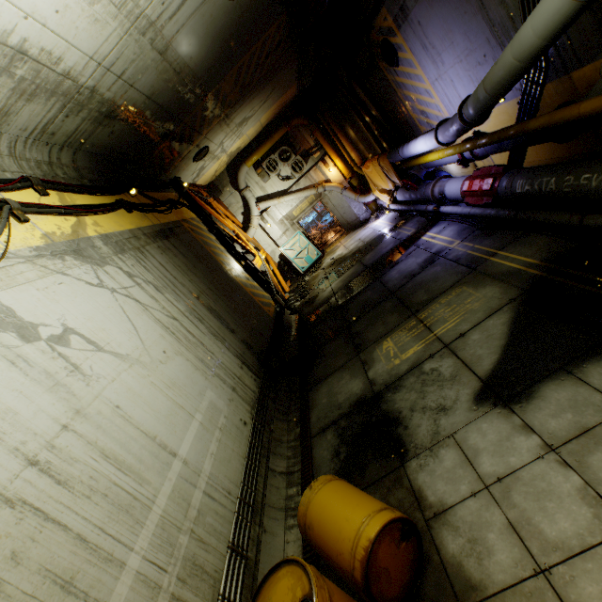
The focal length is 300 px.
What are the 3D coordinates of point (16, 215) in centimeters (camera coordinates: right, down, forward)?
(-406, -122, 430)

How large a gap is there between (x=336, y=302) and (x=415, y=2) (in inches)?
309

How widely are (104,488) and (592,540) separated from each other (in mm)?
4313

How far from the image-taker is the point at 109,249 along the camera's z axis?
222 inches

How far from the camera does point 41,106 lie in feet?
15.9

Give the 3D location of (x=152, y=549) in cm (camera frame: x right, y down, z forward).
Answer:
(-148, 248, 300)

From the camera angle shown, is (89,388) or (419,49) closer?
(89,388)

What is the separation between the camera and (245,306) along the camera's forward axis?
932cm

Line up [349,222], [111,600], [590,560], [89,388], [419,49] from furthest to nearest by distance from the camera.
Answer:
[349,222]
[419,49]
[89,388]
[111,600]
[590,560]

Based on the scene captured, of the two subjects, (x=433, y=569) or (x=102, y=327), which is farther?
(x=102, y=327)

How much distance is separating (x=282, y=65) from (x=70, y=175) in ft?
27.6

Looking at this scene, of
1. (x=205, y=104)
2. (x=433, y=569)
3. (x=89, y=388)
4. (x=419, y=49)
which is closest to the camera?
(x=433, y=569)

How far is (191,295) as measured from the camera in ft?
23.0

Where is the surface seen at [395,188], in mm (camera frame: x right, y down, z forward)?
(4333, -5152, 13797)

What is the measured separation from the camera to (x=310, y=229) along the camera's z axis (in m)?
30.2

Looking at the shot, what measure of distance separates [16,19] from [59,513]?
5.46 m

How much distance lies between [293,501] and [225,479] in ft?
4.07

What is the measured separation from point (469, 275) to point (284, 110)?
14032mm

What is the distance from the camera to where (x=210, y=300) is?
25.1 feet

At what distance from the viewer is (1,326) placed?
10.6ft

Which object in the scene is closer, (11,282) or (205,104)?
(11,282)

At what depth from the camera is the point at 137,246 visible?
6.52 meters

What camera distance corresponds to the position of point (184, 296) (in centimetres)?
675
